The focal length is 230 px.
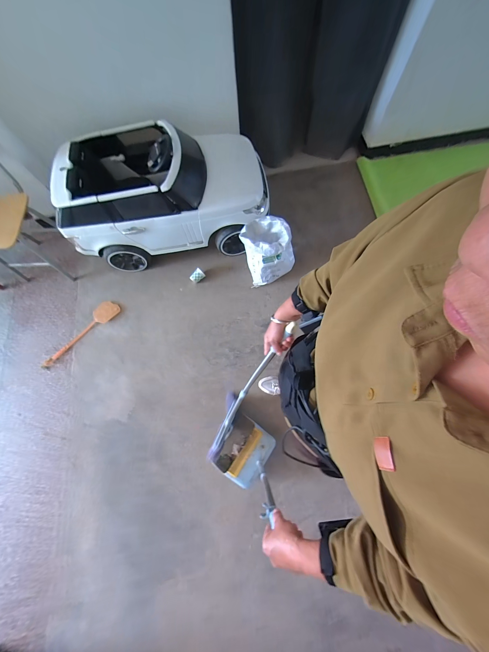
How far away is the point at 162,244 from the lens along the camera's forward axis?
1.379 meters

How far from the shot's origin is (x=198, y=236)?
1366 millimetres

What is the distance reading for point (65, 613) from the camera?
111.7 cm

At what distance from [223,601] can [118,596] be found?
0.507 metres

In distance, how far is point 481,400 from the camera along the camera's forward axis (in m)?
0.166

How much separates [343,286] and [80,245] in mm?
1516

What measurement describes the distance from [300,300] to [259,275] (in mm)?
944

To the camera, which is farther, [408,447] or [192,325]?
[192,325]

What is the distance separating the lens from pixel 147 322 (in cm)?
147.3

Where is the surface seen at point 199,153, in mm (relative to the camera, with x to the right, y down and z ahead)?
(-250, -963, 1294)

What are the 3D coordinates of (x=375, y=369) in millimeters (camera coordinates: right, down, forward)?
(141, 47, 250)

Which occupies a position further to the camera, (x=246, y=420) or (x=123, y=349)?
(x=123, y=349)

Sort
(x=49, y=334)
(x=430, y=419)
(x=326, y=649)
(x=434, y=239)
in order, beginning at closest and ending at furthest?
(x=430, y=419)
(x=434, y=239)
(x=326, y=649)
(x=49, y=334)

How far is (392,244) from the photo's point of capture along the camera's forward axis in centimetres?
26.0

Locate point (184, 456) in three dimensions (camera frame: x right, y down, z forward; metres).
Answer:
(-0.334, 0.727, 1.298)

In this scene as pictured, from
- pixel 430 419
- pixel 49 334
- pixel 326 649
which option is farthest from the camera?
pixel 49 334

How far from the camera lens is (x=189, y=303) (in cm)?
153.7

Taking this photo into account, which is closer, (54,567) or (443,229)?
(443,229)

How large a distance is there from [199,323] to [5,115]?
1371mm

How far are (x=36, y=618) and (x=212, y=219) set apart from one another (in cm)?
215.8

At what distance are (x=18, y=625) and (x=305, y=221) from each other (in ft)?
8.812

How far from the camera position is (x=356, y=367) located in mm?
277

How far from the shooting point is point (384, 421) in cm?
23.0
